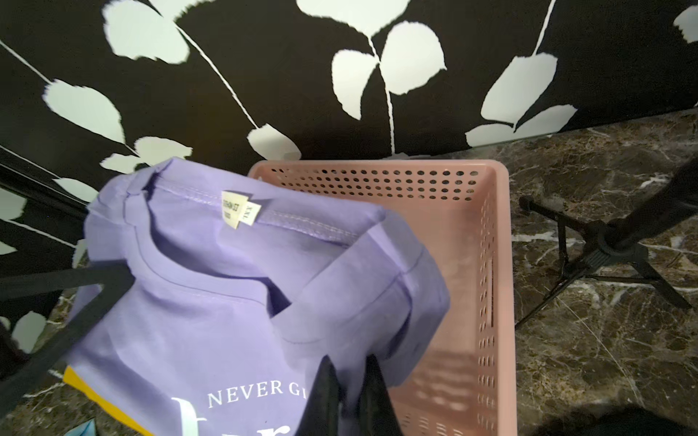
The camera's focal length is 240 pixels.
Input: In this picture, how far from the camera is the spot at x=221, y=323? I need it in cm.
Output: 14.0 cm
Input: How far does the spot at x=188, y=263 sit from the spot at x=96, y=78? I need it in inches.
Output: 13.8 in
